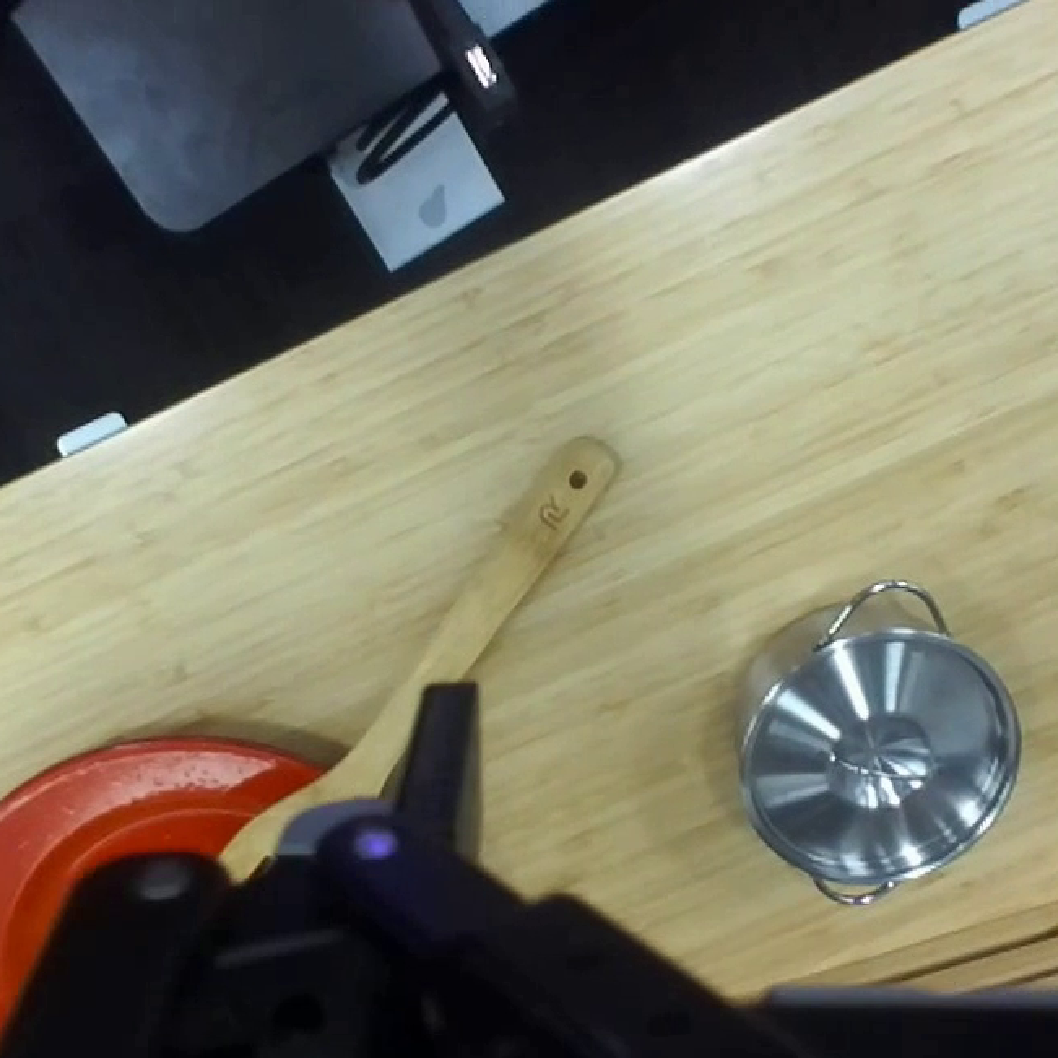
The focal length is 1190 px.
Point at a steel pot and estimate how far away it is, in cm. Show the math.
Position in the image: (883, 735)
Edge pixels: (761, 834), (976, 653)
Apparent span = sqrt((976 - 761)^2 + (834 - 653)^2) = 281 px
Physical span ≈ 12.0 cm
Distance = focal length * physical span / apparent span = 1190 * 12.0 / 281 = 50.8 cm
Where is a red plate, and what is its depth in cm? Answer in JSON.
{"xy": [153, 795], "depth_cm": 53.7}
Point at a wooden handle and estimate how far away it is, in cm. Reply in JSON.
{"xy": [571, 483], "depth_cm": 51.5}
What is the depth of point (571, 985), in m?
0.089
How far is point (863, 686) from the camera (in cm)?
49.6
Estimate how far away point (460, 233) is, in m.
1.285
